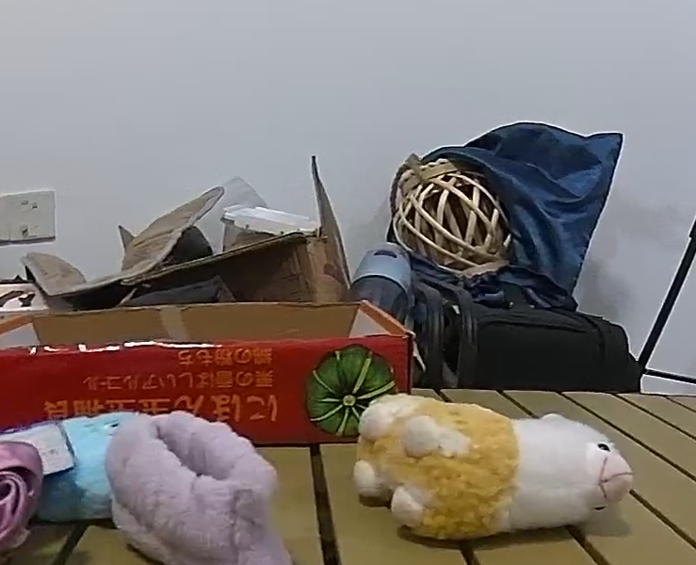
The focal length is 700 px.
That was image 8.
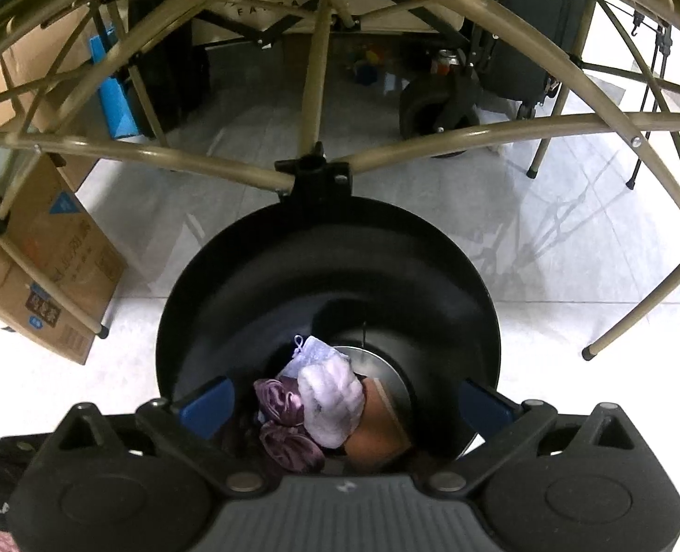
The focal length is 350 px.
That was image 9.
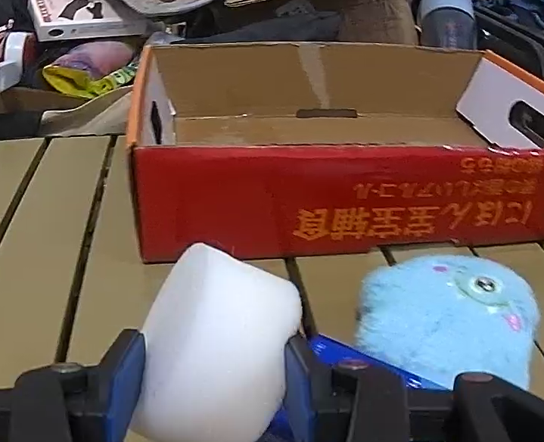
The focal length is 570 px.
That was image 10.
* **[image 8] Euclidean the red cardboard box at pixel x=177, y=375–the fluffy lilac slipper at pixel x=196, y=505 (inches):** 8.3
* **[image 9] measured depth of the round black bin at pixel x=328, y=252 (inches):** 11.3
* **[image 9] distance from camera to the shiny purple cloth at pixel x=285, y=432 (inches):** 14.0
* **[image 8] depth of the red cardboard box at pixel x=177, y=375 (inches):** 17.0
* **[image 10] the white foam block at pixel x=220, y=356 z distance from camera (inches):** 5.2
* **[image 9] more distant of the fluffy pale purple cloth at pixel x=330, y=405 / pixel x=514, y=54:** pixel x=514, y=54
